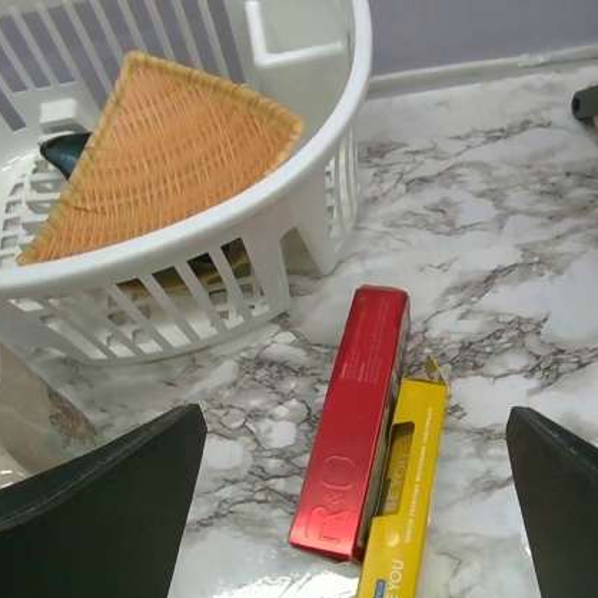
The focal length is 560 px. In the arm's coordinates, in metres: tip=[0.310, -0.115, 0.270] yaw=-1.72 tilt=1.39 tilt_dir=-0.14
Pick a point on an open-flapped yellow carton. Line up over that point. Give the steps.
Open-flapped yellow carton: at (392, 558)
Where the gripper would land: (383, 558)
Offset right in the picture ≈ 0.005 m
Offset up in the picture ≈ 0.000 m
Picture right, in the arm's axes = (cos(yaw), sin(yaw)) = (cos(-1.72), sin(-1.72)) = (-0.149, -0.989)
Picture up, in the arm's axes = (-sin(yaw), cos(yaw)) = (0.989, -0.149)
Move = offset right * picture right + offset up * picture up = 0.005 * (-0.149, -0.989) + 0.000 * (0.989, -0.149) = (-0.001, -0.005) m
Goal = tip + move = (0.310, -0.115) + (-0.001, -0.005) = (0.309, -0.120) m
Distance to move = sqrt((-0.001)^2 + (-0.005)^2) = 0.005 m
Lined up already (within 0.02 m)? 0.005 < 0.02, so yes
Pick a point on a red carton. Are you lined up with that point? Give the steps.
Red carton: at (338, 497)
Where the gripper would land: (383, 558)
Offset right in the picture ≈ -0.027 m
Offset up in the picture ≈ 0.034 m
Picture right, in the arm's axes = (cos(yaw), sin(yaw)) = (cos(-1.72), sin(-1.72)) = (-0.149, -0.989)
Picture up, in the arm's axes = (-sin(yaw), cos(yaw)) = (0.989, -0.149)
Move = offset right * picture right + offset up * picture up = -0.027 * (-0.149, -0.989) + 0.034 * (0.989, -0.149) = (0.038, 0.022) m
Goal = tip + move = (0.310, -0.115) + (0.038, 0.022) = (0.348, -0.093) m
Distance to move = sqrt(0.038^2 + 0.022^2) = 0.044 m
Lined up (within 0.02 m)? 0.044 >= 0.02, so no
